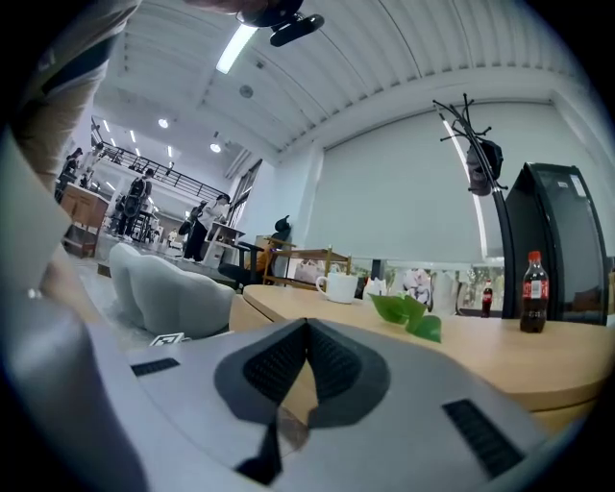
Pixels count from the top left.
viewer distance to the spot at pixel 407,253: 105 centimetres
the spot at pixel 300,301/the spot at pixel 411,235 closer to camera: The spot at pixel 300,301
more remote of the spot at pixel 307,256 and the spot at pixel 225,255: The spot at pixel 225,255
